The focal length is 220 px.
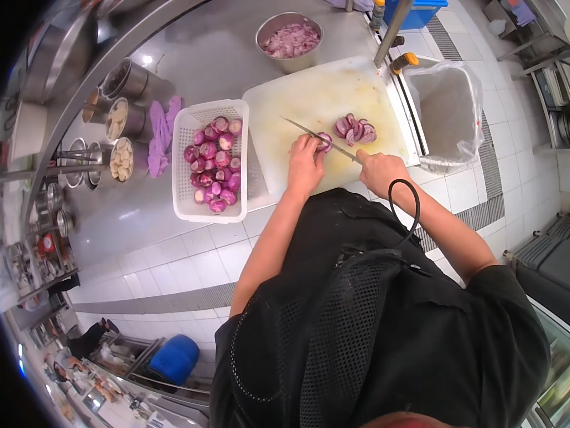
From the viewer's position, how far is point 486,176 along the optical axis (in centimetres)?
109.9

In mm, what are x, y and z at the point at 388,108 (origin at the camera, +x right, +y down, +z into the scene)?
(267, -282, 485)

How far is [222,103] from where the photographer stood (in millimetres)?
498

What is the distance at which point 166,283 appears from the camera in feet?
5.78

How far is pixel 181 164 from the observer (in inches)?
22.75

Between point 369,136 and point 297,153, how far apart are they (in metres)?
0.20

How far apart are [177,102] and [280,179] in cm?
45.5

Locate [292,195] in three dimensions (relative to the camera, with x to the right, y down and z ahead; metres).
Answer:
(0.016, -0.041, 0.473)

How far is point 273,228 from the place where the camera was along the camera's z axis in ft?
1.46

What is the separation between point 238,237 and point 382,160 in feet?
4.24

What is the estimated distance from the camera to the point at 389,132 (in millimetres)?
494

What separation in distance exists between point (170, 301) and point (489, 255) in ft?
7.50

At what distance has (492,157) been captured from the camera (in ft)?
3.50

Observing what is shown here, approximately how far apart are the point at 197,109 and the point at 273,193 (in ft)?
1.05

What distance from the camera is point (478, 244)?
0.27 meters

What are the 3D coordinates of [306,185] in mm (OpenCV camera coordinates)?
(45, -62, 471)

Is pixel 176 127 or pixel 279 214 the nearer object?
pixel 279 214

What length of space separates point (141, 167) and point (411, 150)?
890 millimetres

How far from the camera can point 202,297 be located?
5.692ft
